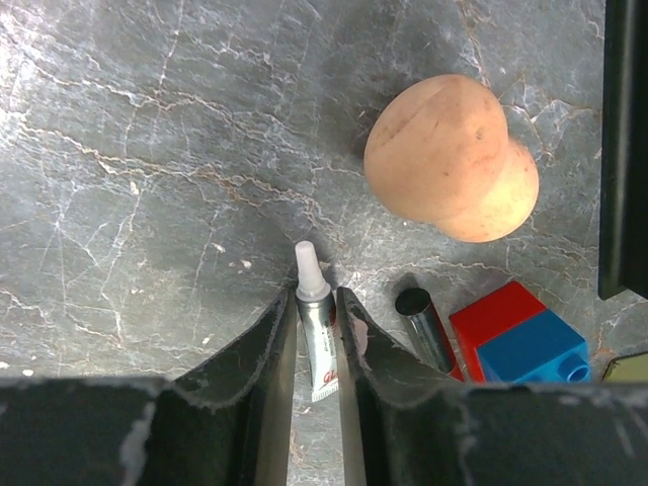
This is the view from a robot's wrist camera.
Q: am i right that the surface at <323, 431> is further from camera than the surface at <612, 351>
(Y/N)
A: N
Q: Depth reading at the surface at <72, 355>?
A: 13.9 cm
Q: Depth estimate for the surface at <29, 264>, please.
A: 12.1 cm
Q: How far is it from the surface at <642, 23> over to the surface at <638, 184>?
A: 5.4 cm
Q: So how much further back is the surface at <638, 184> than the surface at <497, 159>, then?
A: 5.2 cm
